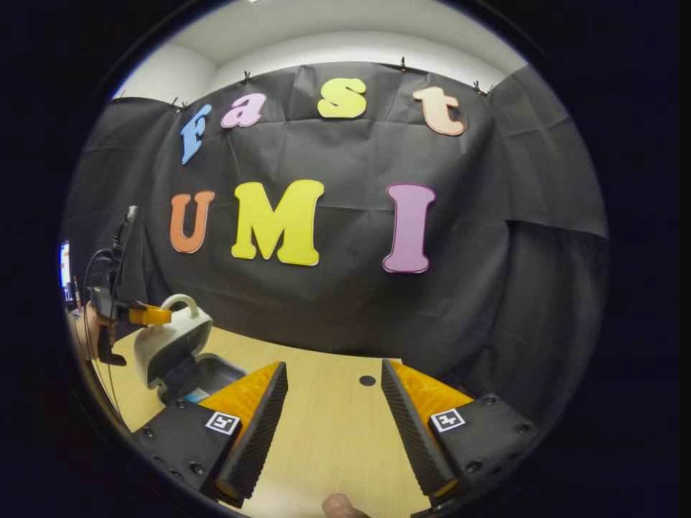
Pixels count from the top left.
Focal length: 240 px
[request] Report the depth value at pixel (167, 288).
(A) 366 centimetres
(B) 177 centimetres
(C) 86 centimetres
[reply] C
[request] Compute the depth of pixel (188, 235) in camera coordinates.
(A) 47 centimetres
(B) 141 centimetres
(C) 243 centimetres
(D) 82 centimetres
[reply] D
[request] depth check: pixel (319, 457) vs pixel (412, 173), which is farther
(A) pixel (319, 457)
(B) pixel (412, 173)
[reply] B
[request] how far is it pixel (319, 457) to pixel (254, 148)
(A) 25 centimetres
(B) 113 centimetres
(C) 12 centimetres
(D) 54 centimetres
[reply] B
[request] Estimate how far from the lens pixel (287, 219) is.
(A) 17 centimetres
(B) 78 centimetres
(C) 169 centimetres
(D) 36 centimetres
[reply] B
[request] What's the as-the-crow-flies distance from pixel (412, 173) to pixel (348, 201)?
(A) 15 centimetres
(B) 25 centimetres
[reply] B
